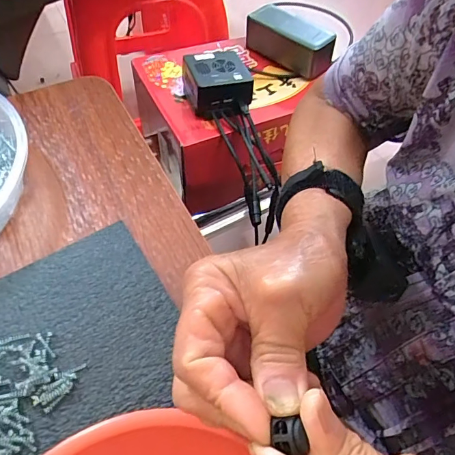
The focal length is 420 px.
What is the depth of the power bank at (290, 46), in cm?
61.4
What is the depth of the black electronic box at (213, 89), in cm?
54.4
